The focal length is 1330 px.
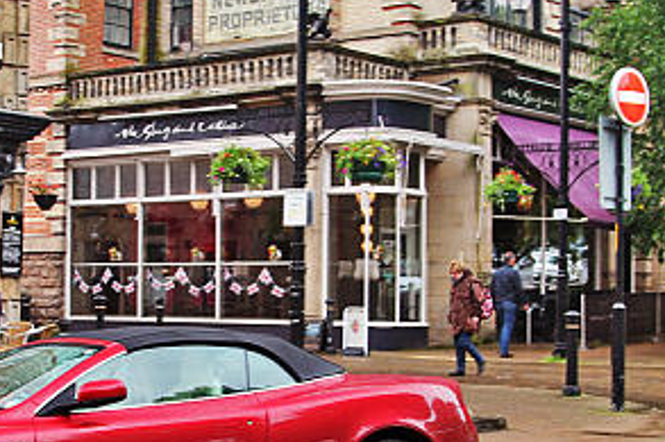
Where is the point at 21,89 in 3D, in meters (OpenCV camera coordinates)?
(-4.85, -2.05, 20.50)

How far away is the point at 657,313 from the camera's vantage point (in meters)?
32.4

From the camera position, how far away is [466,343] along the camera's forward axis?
21.5m

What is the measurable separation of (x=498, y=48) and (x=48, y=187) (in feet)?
38.6

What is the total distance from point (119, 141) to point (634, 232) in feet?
41.0

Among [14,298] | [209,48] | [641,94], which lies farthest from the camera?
[209,48]

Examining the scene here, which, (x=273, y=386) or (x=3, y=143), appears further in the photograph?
(x=3, y=143)

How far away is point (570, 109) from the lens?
33.0 meters

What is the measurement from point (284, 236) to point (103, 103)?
6802mm

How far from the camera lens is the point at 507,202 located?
30.6 meters

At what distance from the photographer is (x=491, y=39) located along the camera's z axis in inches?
1215

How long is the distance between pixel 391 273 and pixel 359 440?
20857 millimetres

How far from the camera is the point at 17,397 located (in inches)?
285

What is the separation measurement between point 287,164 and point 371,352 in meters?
4.80

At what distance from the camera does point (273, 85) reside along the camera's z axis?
1172 inches

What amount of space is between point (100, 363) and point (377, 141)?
19.9 m

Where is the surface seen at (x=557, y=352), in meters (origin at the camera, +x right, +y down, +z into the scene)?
(4.34, 2.56, 26.10)

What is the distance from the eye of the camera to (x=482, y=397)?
1830cm

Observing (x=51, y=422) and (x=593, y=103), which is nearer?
(x=51, y=422)

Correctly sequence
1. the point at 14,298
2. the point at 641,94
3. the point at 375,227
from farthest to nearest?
the point at 375,227
the point at 14,298
the point at 641,94

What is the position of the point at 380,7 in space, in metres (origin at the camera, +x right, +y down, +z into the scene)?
(1.11, -5.02, 31.58)

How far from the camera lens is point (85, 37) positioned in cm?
3445

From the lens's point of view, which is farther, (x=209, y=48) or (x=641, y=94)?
(x=209, y=48)
